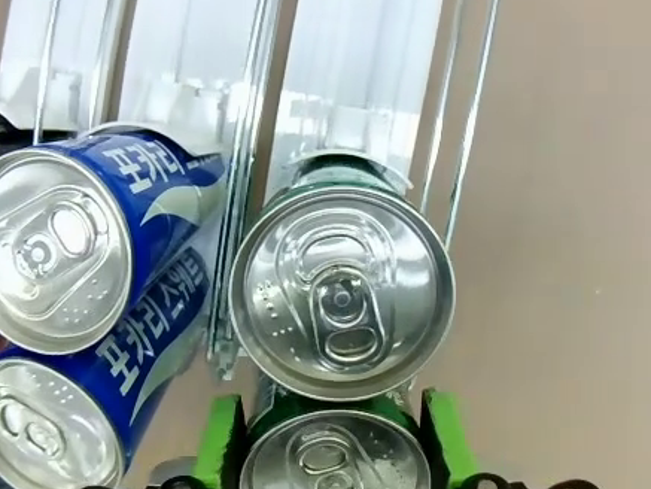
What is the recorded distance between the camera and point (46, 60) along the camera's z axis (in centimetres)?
22.7

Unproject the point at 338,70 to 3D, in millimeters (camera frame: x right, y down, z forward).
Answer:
(6, -78, 237)

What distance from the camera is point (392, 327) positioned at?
11.1cm

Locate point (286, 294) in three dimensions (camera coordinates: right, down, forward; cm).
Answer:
(-0.8, 1.0, 11.0)

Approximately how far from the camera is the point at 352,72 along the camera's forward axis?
9.31 inches

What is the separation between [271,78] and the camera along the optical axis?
0.239 meters

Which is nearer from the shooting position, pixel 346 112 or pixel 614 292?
pixel 346 112

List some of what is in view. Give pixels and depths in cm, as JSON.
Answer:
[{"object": "green can", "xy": [334, 488], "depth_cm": 11.9}]

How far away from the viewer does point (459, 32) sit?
23.6 centimetres

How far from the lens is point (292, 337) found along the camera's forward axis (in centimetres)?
11.2

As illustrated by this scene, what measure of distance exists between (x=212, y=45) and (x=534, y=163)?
0.540 feet

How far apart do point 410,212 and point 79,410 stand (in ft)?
0.319

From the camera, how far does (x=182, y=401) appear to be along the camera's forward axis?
0.935 feet

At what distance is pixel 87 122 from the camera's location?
0.239 meters

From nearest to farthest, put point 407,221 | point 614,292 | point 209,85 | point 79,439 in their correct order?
point 407,221 → point 79,439 → point 209,85 → point 614,292

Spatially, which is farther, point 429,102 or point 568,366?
point 568,366

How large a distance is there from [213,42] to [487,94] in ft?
0.429

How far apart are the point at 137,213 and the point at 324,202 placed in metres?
0.049
